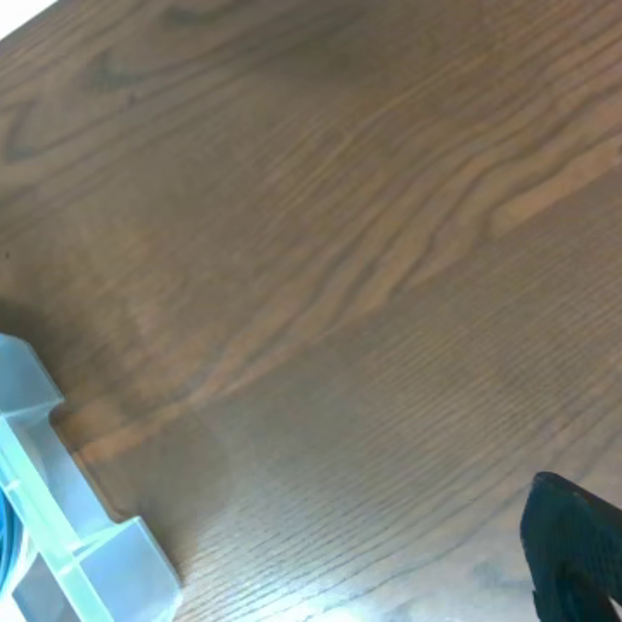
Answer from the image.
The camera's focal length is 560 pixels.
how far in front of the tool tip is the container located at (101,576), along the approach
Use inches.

About 6.1 inches

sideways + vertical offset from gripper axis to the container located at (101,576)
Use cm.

Left: 8.4 centimetres / down: 20.0 centimetres

